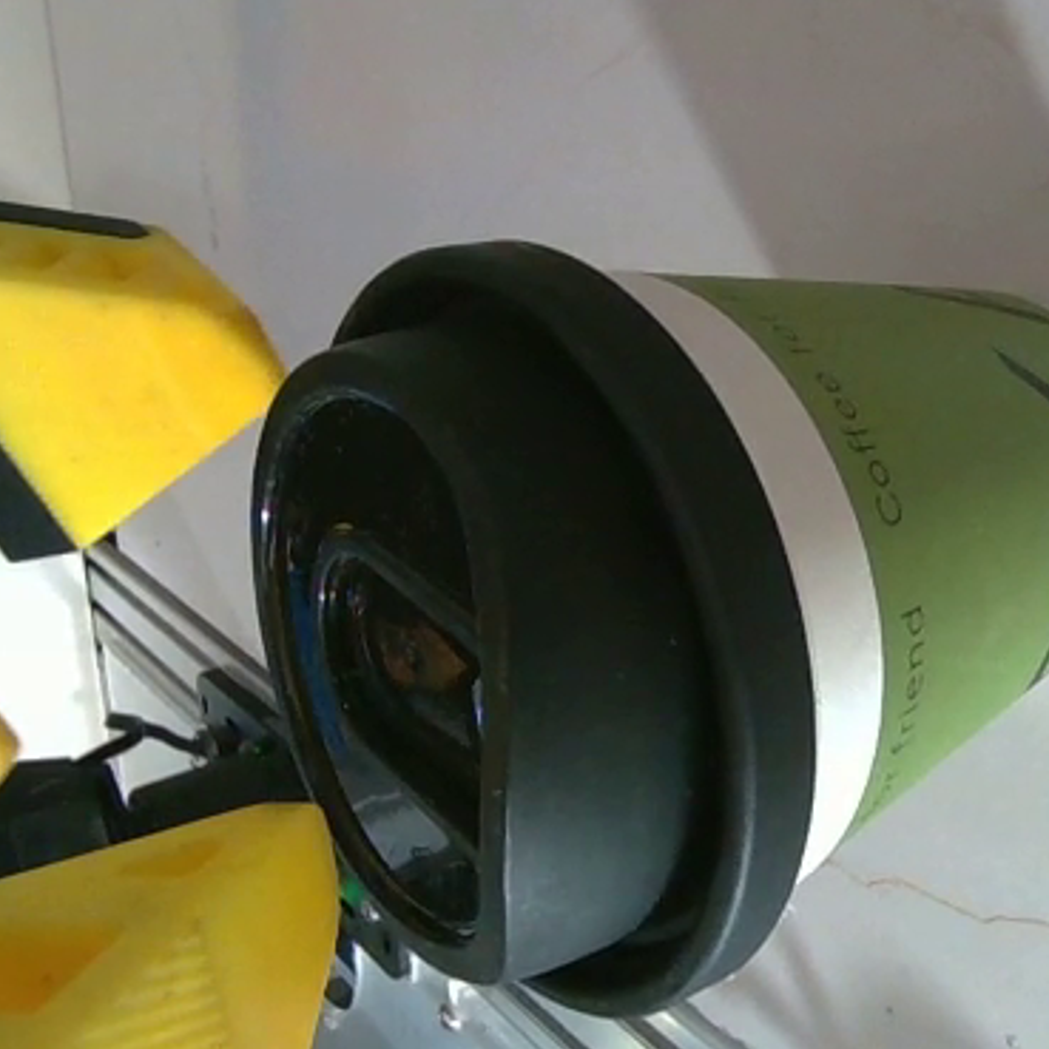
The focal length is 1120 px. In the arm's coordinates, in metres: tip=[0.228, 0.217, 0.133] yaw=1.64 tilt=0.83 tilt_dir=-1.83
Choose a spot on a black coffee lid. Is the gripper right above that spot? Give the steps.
Black coffee lid: pixel (538, 646)
Going straight down, the gripper lands at: (800, 813)
Gap right in the picture ~ -0.016 m
Gap up in the picture ~ 0.016 m
Picture right, in the arm's axes = (cos(yaw), sin(yaw)) = (cos(1.64), sin(1.64)) = (-0.069, 0.998)
Picture up, in the arm's axes = (-sin(yaw), cos(yaw)) = (-0.998, -0.069)
Move = gap right * picture right + gap up * picture up = -0.016 * (-0.069, 0.998) + 0.016 * (-0.998, -0.069) = (-0.015, -0.017) m
Target = tip + move = (0.228, 0.217) + (-0.015, -0.017) = (0.213, 0.200) m
Distance to move = sqrt((-0.015)**2 + (-0.017)**2) = 0.023 m
Lined up (within 0.02 m)? 0.023 >= 0.02, so no
